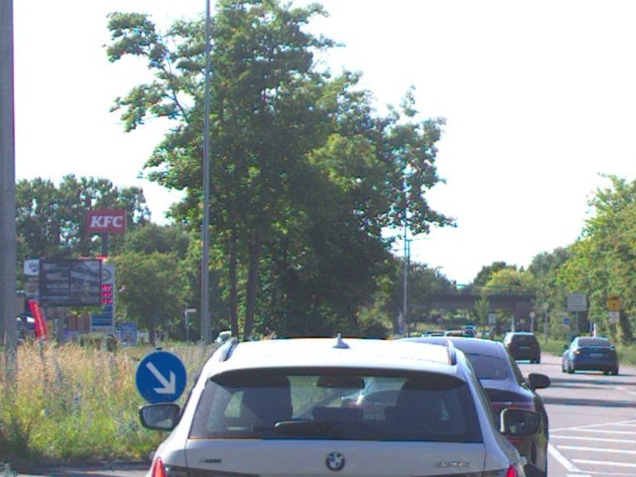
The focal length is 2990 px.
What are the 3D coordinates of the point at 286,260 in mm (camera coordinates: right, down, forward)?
(-805, 551, 76738)

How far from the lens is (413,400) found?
12383 millimetres

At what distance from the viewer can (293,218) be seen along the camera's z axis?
75.3 meters

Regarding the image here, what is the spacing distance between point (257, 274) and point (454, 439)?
64.8 meters

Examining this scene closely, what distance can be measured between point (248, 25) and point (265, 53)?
1.17m

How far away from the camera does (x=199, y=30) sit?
7784 cm

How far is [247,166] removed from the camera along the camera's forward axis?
76.5 meters

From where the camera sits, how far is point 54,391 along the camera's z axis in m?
34.2

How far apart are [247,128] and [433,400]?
64817 mm

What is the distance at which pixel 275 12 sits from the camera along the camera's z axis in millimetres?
75950

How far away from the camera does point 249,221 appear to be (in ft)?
252

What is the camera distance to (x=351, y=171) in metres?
77.7

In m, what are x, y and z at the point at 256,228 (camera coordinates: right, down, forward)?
(-1.58, -0.24, 76.96)

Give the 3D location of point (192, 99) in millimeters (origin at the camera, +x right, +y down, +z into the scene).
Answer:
(-3224, -3542, 77249)

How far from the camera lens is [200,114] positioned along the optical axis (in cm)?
7681
